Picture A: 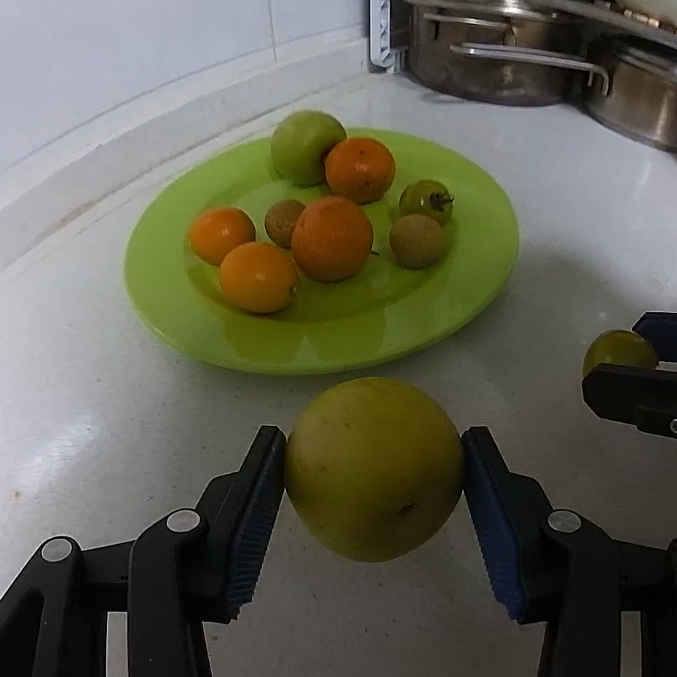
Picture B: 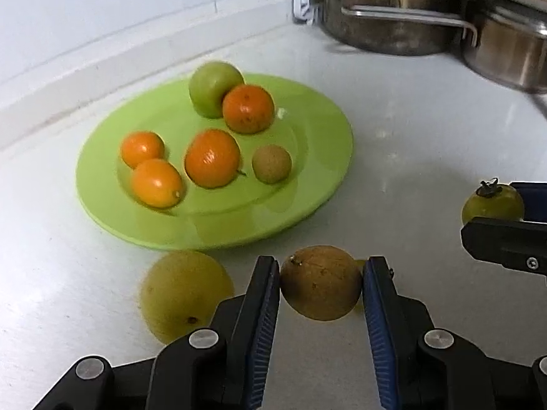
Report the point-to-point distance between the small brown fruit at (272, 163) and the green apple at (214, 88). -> approx. 0.101 metres
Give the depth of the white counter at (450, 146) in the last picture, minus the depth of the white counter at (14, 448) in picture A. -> 0.165 metres
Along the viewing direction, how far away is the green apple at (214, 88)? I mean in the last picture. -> approx. 0.315 metres
